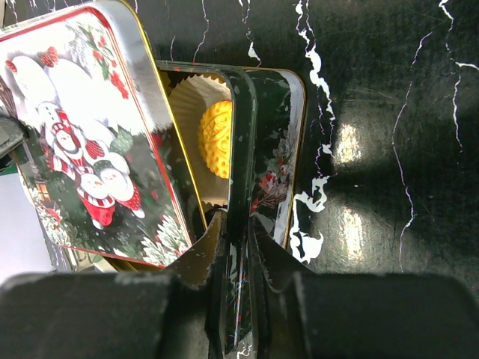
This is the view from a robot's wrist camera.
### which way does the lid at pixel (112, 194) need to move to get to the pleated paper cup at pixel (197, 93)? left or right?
right

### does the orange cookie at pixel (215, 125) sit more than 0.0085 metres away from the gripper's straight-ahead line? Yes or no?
Yes.

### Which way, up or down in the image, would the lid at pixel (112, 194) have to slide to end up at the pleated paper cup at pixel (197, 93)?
up

